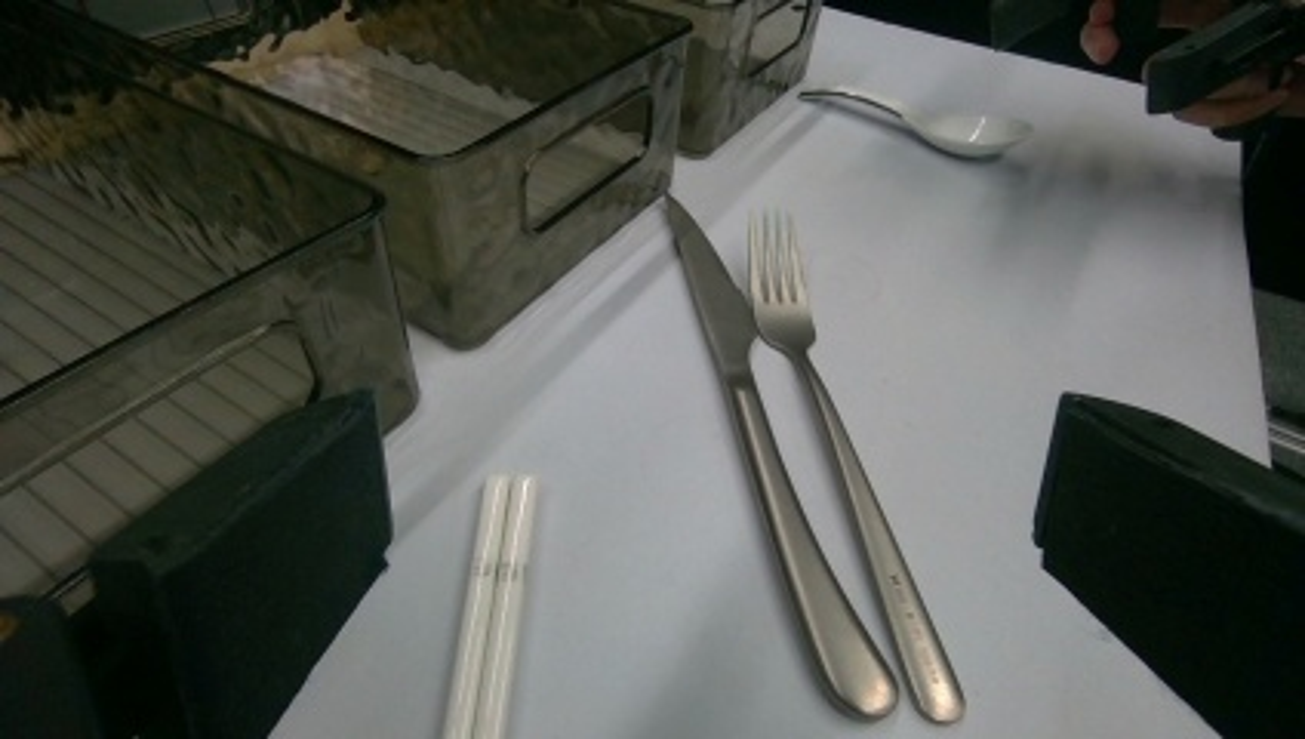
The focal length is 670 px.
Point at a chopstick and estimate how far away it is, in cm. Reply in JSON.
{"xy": [506, 531], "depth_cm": 19.4}
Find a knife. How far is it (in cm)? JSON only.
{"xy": [857, 685], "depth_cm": 16.9}
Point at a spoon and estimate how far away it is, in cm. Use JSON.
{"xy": [971, 137], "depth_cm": 37.5}
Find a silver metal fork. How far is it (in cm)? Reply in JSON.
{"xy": [780, 309], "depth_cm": 26.9}
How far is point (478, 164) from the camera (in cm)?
20.1
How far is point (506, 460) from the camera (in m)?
0.21
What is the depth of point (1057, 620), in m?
0.19
